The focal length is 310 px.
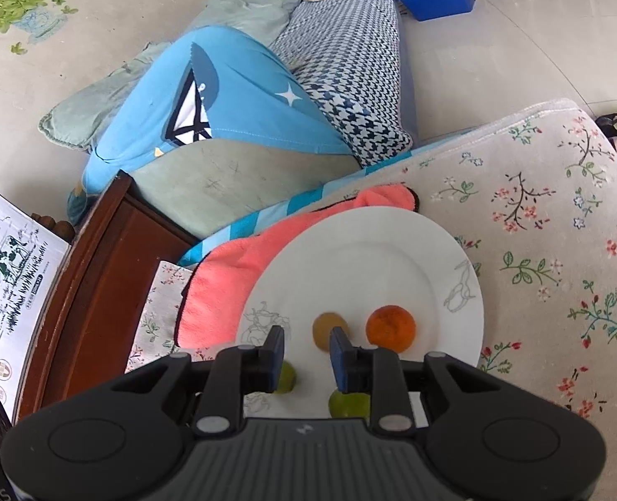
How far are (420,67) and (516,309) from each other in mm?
1154

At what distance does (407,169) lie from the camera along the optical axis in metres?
0.284

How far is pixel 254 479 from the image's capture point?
0.040m

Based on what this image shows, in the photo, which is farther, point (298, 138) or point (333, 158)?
point (333, 158)

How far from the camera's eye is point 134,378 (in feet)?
0.228

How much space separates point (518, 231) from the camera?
0.185 meters

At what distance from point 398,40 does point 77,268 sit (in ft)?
3.667

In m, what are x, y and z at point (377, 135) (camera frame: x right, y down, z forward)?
(0.102, -0.172, 0.431)

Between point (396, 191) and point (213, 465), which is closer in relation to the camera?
point (213, 465)

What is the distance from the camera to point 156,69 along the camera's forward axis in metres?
0.271

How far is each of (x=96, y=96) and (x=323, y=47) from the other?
59.5 cm

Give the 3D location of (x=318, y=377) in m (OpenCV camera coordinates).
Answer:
(0.008, 0.094, 0.217)

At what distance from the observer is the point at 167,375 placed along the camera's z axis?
0.073m

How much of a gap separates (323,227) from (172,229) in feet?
1.097

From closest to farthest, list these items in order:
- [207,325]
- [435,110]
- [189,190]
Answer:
1. [207,325]
2. [189,190]
3. [435,110]

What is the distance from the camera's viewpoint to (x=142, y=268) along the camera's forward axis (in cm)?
43.6

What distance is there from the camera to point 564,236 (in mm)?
158

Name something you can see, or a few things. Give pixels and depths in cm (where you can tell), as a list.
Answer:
- small brownish-yellow round fruit (328, 329)
- bright orange round fruit (391, 328): 17.7 cm
- floral cotton sofa cover (536, 230): 17.5 cm
